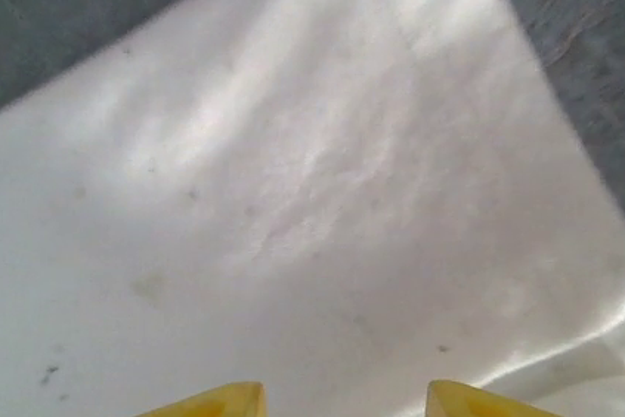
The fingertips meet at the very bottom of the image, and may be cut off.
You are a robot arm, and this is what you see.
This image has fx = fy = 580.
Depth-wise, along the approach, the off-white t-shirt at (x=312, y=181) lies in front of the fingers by 62 mm.
